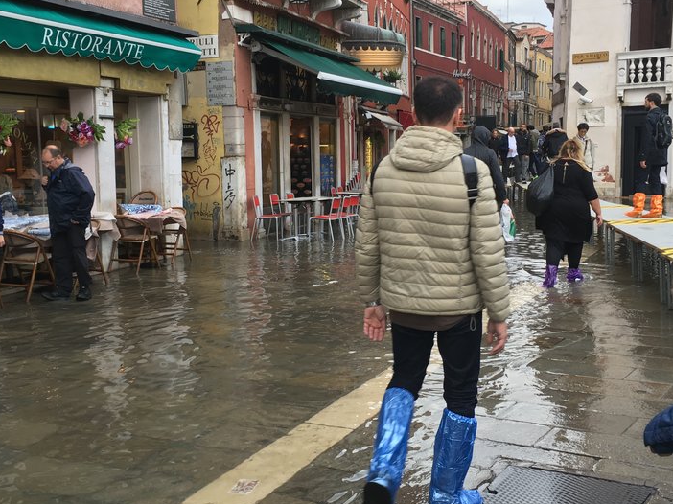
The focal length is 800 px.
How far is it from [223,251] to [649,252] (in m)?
6.79

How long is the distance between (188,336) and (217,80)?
352 inches

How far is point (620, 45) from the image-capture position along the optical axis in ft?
72.0

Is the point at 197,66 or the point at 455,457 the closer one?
the point at 455,457

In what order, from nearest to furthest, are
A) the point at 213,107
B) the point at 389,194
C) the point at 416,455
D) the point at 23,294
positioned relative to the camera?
the point at 389,194 → the point at 416,455 → the point at 23,294 → the point at 213,107

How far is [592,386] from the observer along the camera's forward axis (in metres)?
5.34

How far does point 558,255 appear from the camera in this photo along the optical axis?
9.05 meters

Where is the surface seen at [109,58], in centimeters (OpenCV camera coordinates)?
(-306, -261, 1089)

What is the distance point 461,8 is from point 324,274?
37.2 metres

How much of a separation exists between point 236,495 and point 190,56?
952 centimetres

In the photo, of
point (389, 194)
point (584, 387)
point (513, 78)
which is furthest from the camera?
point (513, 78)

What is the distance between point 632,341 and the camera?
6.60 meters

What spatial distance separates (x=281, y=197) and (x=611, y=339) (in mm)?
11143

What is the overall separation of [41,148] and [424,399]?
7879 millimetres

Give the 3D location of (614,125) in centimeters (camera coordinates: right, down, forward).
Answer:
(773, -352, 2201)

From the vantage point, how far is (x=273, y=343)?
6.84 metres

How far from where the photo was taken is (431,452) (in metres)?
4.28

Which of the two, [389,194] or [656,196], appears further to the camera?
[656,196]

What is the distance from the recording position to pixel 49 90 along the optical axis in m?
11.1

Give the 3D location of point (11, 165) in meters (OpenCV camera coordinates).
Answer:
(-4.24, -1.13, 10.58)

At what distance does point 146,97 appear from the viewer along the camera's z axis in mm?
12592

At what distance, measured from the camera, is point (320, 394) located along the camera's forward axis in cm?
538

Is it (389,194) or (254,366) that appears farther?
(254,366)
